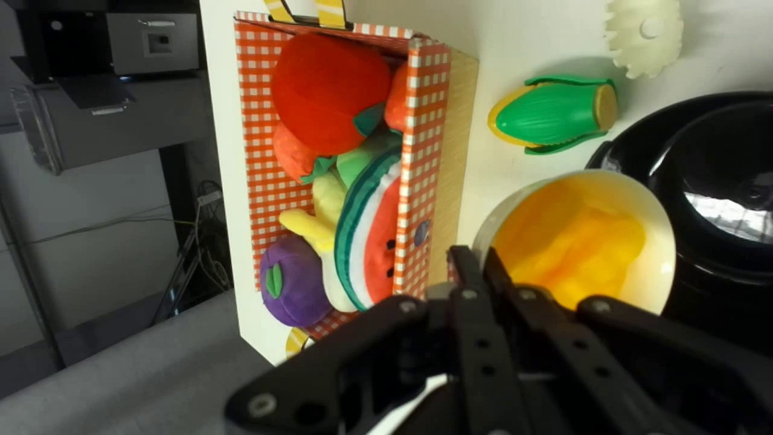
Input: Distance of the white bowl from the lens?
(A) 0.186 m
(B) 0.024 m
(C) 0.094 m
(D) 0.048 m
Output: A
Input: Let me know the depth of the checked box.
(A) 0.285 m
(B) 0.460 m
(C) 0.176 m
(D) 0.743 m
Output: A
Input: What's the toy corn's width?
(A) 0.023 m
(B) 0.094 m
(C) 0.046 m
Output: C
Input: How long is the toy corn, as best you can tell?
(A) 0.108 m
(B) 0.054 m
(C) 0.076 m
Output: C
Input: Find which of the tabletop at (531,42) and the dark pot lies farther from the camera.
(A) the tabletop
(B) the dark pot
Output: A
